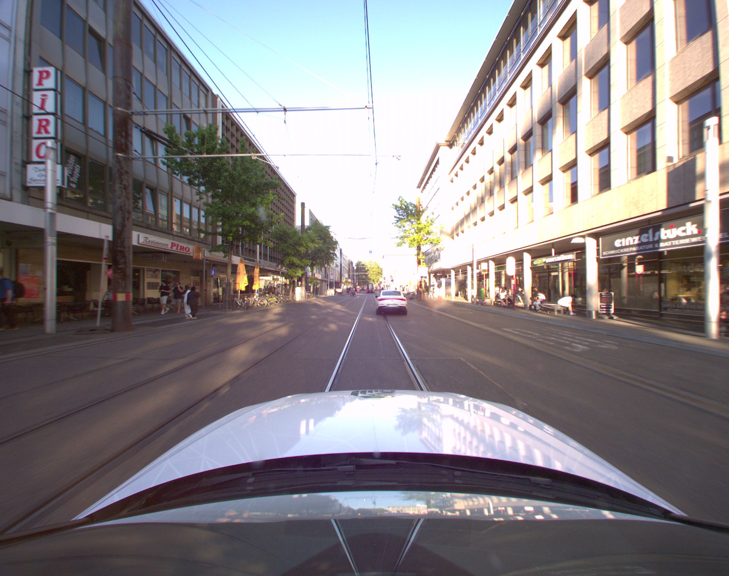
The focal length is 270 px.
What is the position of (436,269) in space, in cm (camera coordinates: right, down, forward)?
(883, -225, 3582)

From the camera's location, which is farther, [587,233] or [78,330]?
[587,233]

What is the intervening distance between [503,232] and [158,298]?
919 inches

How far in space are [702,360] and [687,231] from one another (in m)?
5.47

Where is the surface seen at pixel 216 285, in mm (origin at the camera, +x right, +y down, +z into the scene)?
(-15295, -46, 27275)

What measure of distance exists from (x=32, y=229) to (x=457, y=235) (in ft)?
101

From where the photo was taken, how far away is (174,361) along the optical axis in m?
5.89

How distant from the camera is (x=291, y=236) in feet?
97.0

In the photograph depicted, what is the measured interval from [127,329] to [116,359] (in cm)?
438

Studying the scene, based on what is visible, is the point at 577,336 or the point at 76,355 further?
the point at 577,336

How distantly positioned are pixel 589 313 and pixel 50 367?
17.6m

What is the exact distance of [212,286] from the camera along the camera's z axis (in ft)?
74.1

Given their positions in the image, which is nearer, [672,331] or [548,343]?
[548,343]

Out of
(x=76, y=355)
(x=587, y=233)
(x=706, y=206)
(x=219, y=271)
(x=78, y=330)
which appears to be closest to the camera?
(x=76, y=355)

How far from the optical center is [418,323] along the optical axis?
39.9 ft

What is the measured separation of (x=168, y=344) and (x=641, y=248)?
52.8 feet

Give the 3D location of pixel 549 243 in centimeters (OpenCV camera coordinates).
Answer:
(1006, -237, 1527)

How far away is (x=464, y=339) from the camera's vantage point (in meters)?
8.29

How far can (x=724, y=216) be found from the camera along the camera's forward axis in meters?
7.73

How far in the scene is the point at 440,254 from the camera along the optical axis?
33.5 m

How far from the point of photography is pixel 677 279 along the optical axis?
1224 cm

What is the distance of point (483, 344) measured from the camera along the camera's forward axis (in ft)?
25.2

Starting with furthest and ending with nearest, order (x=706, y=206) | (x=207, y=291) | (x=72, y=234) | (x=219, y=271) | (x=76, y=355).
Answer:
(x=219, y=271)
(x=207, y=291)
(x=72, y=234)
(x=706, y=206)
(x=76, y=355)
